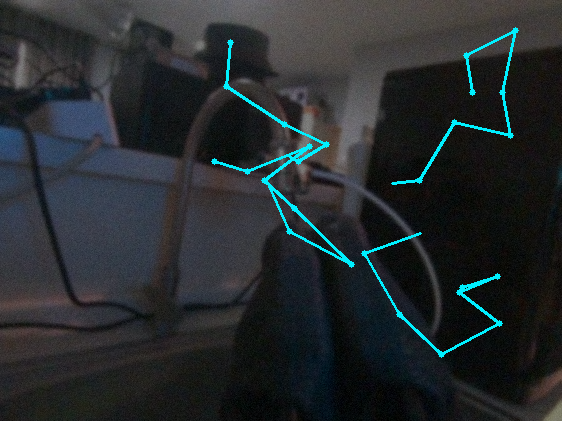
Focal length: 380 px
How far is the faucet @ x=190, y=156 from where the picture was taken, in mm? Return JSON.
{"result_mm": 488}
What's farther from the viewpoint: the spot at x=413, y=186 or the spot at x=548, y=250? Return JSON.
{"result": "spot at x=413, y=186"}
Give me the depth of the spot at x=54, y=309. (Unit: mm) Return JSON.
{"result_mm": 461}
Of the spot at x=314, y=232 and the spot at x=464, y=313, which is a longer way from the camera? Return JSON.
{"result": "spot at x=464, y=313"}
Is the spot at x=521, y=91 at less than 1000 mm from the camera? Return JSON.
{"result": true}
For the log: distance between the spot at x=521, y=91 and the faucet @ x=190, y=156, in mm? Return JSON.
{"result_mm": 432}
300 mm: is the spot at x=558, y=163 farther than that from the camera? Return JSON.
{"result": true}
